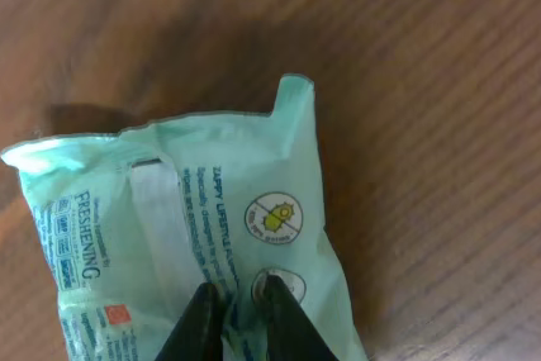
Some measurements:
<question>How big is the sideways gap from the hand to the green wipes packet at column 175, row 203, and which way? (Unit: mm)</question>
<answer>Left: 13 millimetres.</answer>
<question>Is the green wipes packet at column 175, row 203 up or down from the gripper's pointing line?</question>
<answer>Up.</answer>
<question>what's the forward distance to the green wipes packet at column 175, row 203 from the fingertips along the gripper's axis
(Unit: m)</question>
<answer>0.012 metres.</answer>
